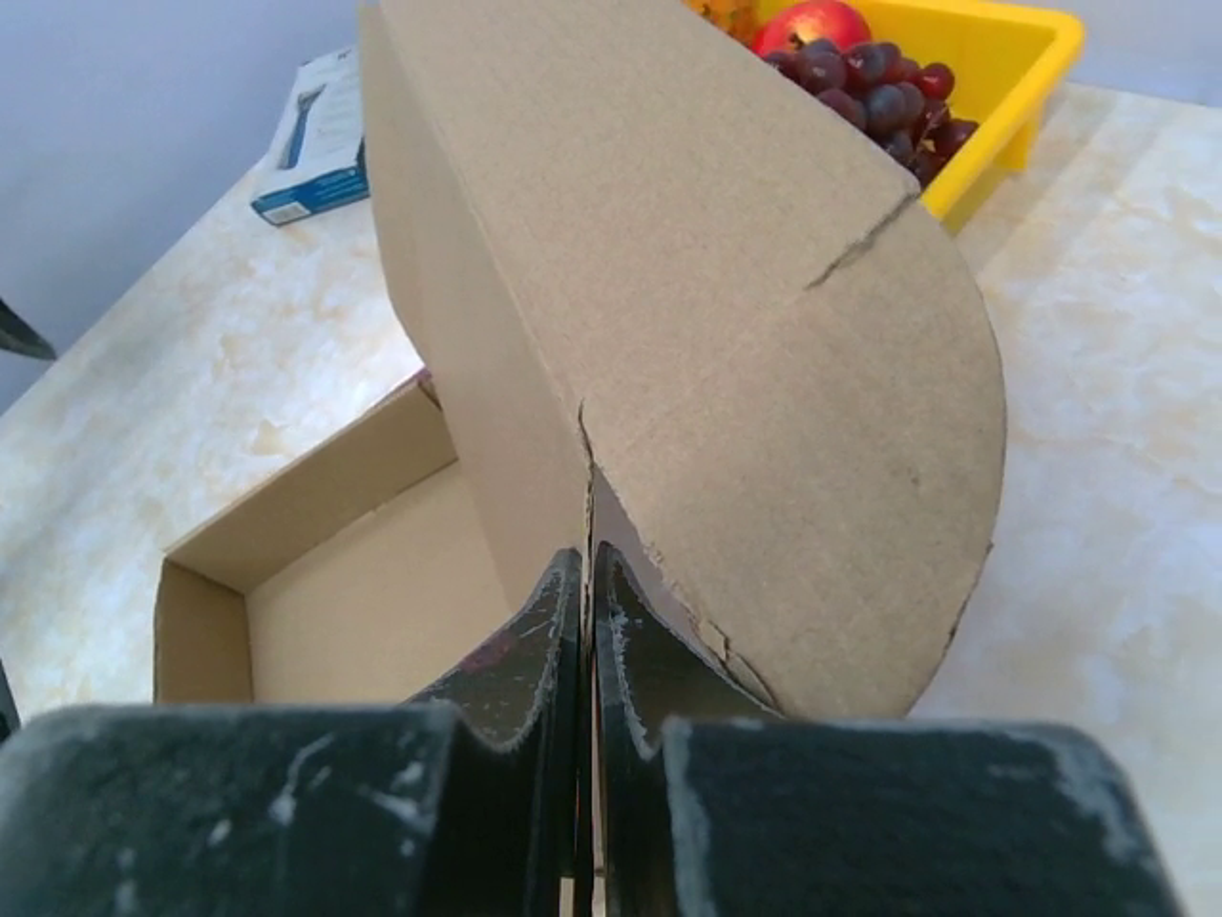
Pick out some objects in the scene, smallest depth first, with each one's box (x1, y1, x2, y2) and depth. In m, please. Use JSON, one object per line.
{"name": "dark purple grape bunch", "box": [766, 38, 978, 189], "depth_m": 0.335}
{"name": "yellow plastic basket", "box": [850, 0, 1085, 231], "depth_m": 0.380}
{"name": "blue white box", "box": [252, 46, 369, 225], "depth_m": 0.622}

